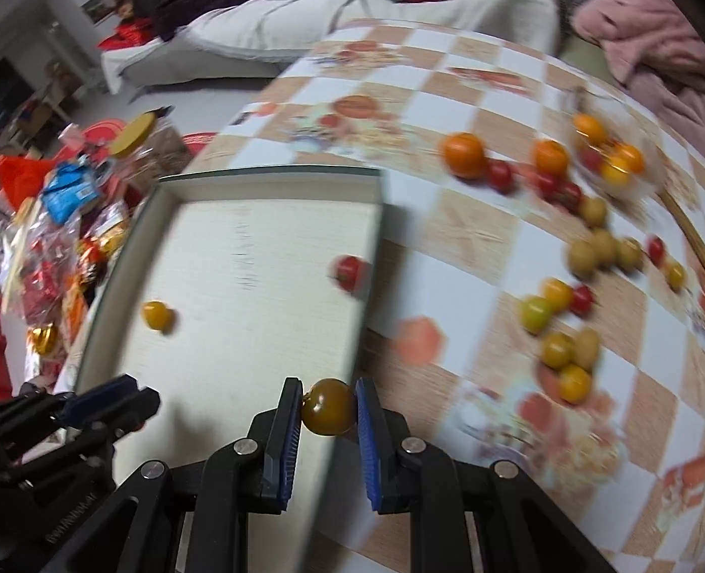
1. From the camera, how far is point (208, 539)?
About 3.8 cm.
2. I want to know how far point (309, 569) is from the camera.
About 13.1 cm.
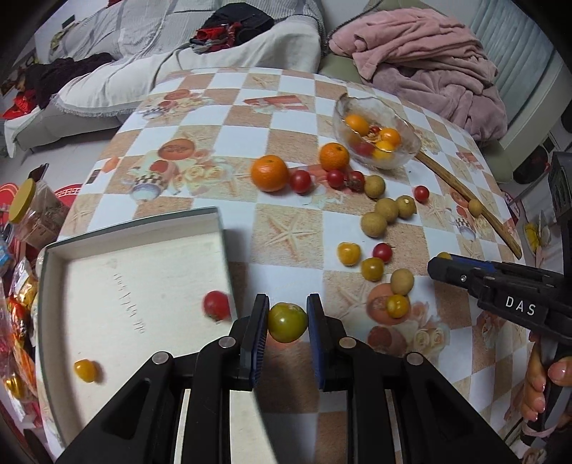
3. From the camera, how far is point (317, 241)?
About 20.7 cm.
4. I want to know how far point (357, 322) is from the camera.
About 17.8 cm.
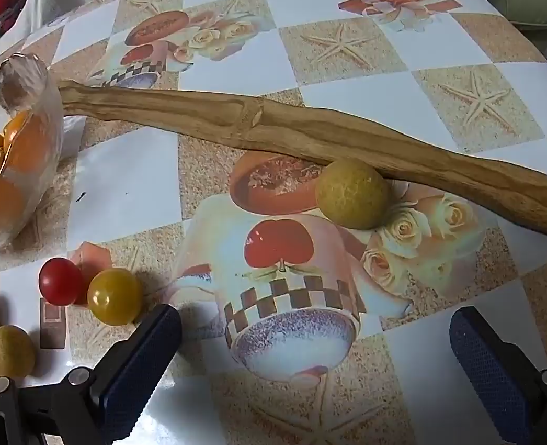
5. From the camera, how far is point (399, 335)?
About 10.6 cm.
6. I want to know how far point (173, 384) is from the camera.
About 10.8 cm.
